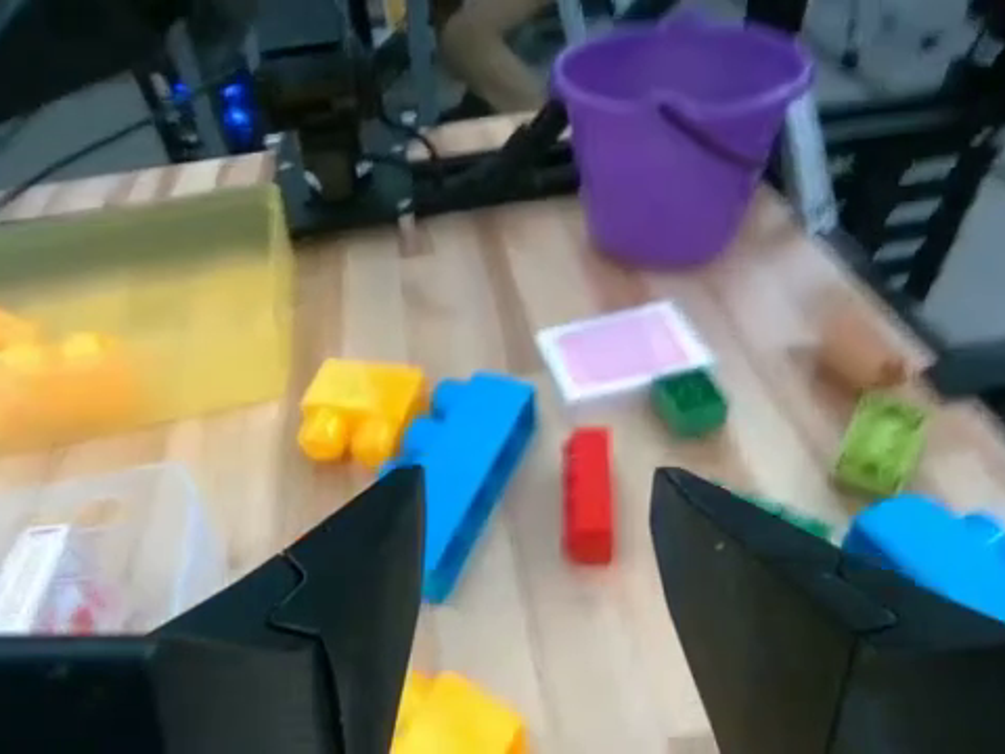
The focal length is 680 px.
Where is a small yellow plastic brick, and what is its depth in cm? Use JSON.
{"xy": [459, 723], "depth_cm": 25.7}
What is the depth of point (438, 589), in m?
0.319
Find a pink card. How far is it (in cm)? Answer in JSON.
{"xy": [608, 352], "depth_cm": 41.8}
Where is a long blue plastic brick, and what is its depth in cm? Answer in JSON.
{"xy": [467, 440], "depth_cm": 36.1}
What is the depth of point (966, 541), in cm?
29.3
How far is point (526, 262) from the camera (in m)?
0.533
